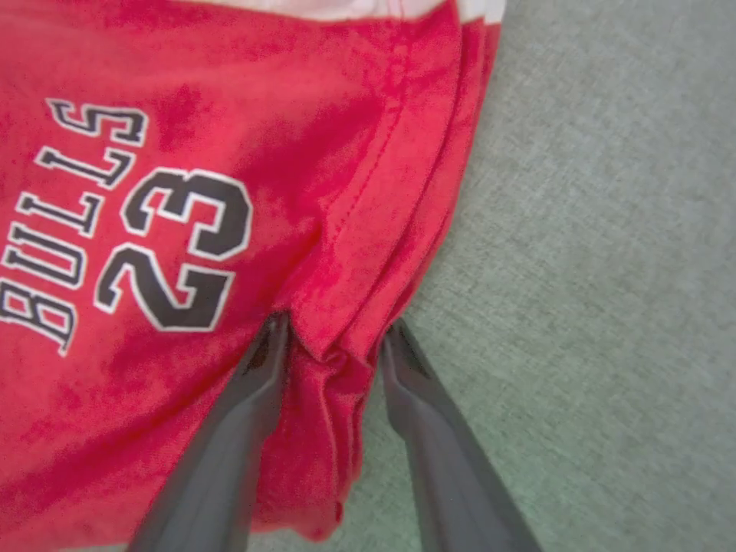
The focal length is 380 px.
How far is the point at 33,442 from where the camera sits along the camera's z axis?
99 mm

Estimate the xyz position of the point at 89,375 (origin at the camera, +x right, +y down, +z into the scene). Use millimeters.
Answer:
(-78, 28, 98)

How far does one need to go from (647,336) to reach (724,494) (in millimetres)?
53

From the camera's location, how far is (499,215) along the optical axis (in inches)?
4.46

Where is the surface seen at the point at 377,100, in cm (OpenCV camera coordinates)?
(0.2, -5.2, 11.1)

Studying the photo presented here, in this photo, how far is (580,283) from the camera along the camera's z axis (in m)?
0.114

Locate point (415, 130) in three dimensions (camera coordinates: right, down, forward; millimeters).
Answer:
(13, -41, 109)

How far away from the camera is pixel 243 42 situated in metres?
0.111

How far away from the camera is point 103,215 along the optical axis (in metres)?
0.105

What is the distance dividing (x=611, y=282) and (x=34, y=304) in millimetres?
173

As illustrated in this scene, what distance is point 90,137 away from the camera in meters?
0.107

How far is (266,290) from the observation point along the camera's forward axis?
0.354 feet

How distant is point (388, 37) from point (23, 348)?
145 millimetres

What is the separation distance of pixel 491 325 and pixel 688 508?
7.9cm

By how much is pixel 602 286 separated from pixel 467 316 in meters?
0.041

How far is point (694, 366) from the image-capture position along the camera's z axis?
0.116 m

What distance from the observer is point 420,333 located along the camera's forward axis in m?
0.108

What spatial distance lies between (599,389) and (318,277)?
0.086 metres
